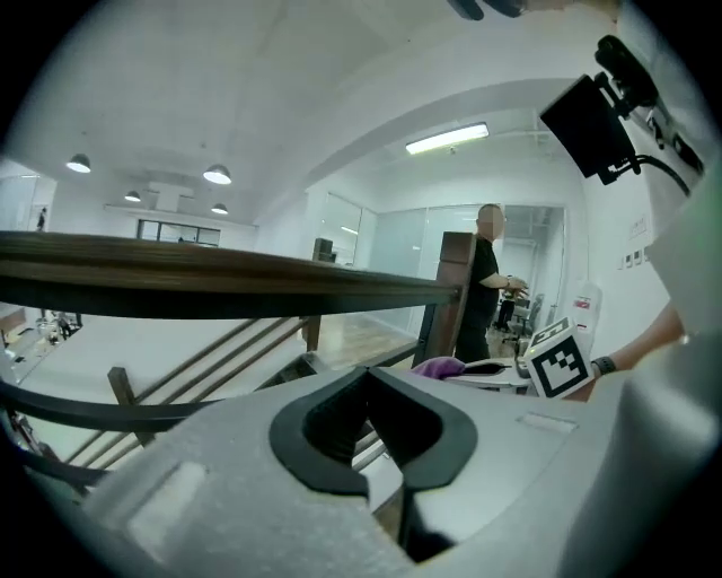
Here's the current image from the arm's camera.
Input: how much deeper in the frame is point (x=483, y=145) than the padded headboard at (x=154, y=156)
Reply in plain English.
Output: I don't see any padded headboard in this image.
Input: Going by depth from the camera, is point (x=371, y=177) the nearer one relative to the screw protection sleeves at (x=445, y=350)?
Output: I can't tell, because I don't see any screw protection sleeves.
Input: What is the depth value of point (x=454, y=186)? Reply in plain English.
Output: The distance between the lens and point (x=454, y=186) is 243 centimeters.
